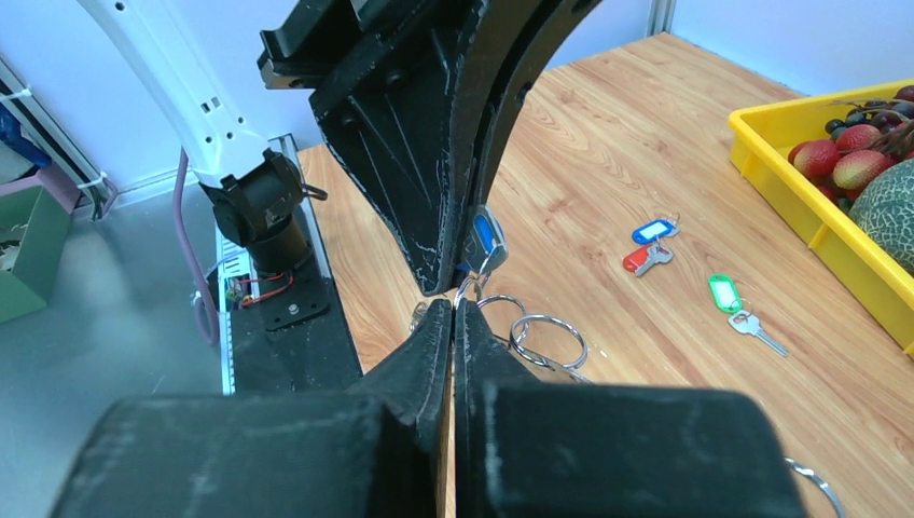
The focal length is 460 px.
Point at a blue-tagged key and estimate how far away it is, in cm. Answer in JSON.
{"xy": [484, 243], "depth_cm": 16.3}
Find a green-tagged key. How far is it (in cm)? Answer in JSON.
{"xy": [728, 301], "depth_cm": 43.9}
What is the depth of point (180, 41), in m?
0.36
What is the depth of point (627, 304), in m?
0.46
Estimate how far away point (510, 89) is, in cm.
14.7
